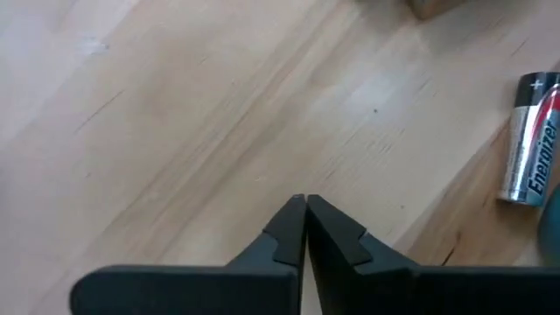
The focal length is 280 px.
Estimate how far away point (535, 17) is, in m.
0.108
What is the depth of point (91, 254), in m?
0.105
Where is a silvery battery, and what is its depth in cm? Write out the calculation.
Position in the image: (535, 116)
Edges: (522, 203), (542, 72)
Size in pixels = √((542 − 522)² + (203 − 72)²) = 133 px
Real size ≈ 4.9 cm
Distance from the camera = focal length × real size ÷ size in pixels = 280 × 4.9 ÷ 133 = 10.3 cm
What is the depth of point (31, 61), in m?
0.099
